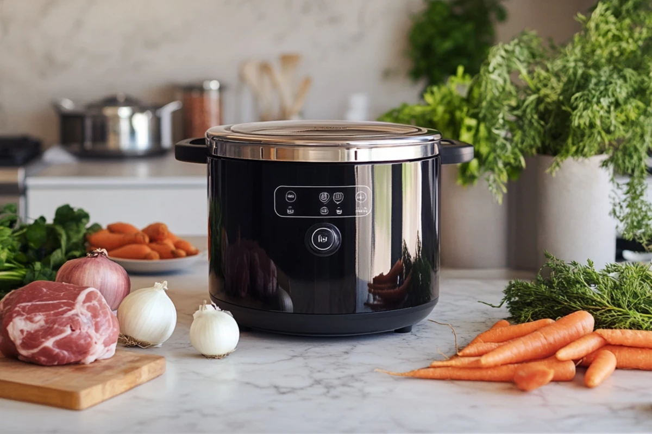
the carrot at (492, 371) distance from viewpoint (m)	1.19
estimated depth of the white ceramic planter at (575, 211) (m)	1.55
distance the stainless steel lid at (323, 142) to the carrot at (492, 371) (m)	0.29
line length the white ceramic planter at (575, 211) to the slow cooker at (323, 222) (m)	0.44
